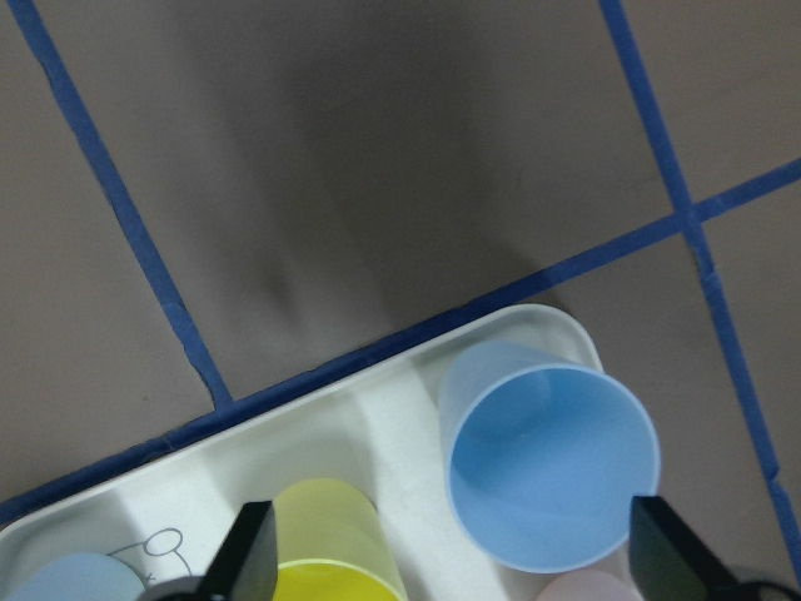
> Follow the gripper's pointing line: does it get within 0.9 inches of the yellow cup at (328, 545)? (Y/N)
N
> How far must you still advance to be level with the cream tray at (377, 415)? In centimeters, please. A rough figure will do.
About 11 centimeters
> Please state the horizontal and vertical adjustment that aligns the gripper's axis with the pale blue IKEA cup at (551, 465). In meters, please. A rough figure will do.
0.05 meters right and 0.02 meters down
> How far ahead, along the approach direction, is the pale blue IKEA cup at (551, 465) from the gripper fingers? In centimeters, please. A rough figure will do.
About 9 centimeters
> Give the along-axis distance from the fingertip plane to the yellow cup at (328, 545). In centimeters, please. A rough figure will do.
About 4 centimeters
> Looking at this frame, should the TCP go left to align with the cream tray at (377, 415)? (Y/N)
Y
